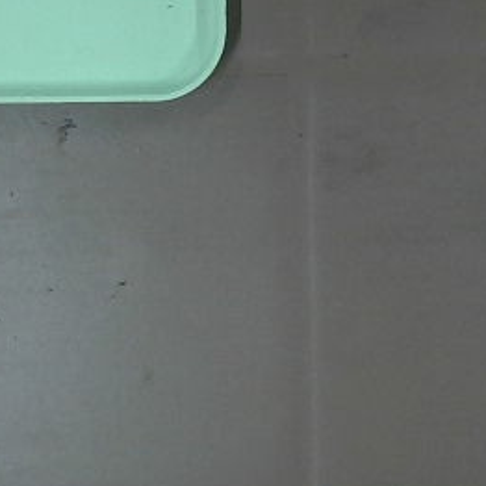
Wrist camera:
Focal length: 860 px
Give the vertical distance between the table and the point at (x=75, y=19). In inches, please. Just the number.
0.0

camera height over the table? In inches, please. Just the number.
16.9

